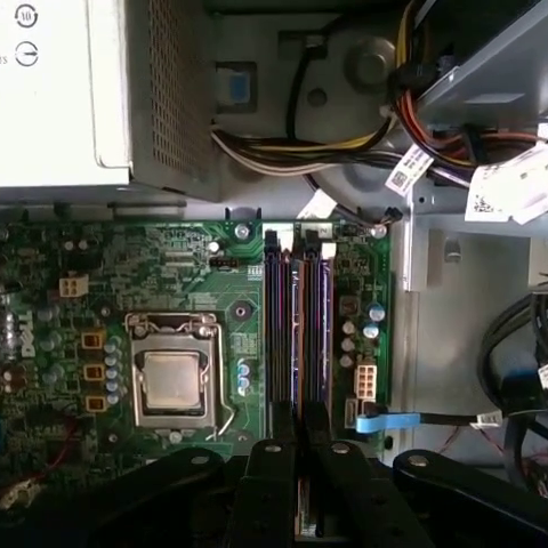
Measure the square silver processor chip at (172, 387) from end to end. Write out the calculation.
True size ~ 3.3 cm
Edges: (171, 352), (173, 409)
Size in the image = sqrt((173 - 171)**2 + (409 - 352)**2) = 57 px
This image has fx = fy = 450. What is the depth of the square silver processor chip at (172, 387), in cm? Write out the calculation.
Distance from the camera = focal length * true size / size in the image = 450 * 3.3 / 57 = 26.1 cm
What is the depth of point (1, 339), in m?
0.254
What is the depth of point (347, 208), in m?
0.237
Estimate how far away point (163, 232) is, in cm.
24.3
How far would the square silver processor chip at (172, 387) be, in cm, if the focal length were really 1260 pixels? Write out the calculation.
Distance from the camera = focal length * true size / size in the image = 1260 * 3.3 / 57 = 72.9 cm
